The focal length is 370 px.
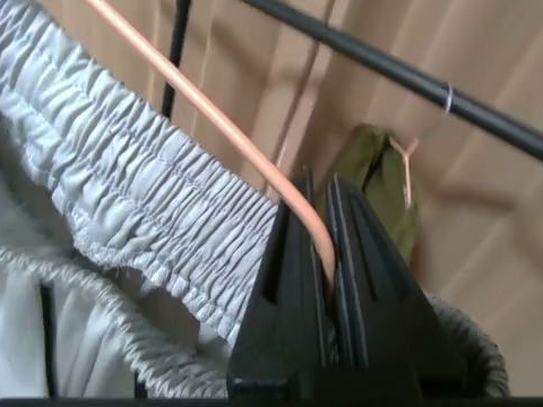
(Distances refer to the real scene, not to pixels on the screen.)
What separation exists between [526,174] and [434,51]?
0.228 meters

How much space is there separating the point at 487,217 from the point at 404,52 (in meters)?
0.294

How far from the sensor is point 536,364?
62.7cm

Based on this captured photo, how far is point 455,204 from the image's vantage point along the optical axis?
1.933 ft

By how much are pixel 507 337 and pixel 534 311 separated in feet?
0.254

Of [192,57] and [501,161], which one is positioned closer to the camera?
[501,161]

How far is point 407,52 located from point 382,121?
0.114 m

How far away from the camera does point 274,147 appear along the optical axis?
0.734m

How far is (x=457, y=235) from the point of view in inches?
24.24

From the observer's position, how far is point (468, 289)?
25.52 inches

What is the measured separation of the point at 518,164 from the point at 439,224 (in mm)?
154

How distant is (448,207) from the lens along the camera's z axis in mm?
597

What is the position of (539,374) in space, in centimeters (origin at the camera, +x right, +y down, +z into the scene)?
(48.1, 30.8, 62.9)

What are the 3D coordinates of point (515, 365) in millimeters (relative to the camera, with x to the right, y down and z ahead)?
(453, 302, 653)

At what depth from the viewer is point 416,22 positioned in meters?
0.514

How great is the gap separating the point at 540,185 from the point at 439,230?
6.46 inches

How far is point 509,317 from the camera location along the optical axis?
626 millimetres

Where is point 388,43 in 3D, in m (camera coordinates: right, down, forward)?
(0.174, -0.237, 0.536)

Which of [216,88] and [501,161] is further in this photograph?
[216,88]

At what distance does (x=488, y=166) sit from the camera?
536 mm

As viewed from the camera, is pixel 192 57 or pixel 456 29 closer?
pixel 456 29
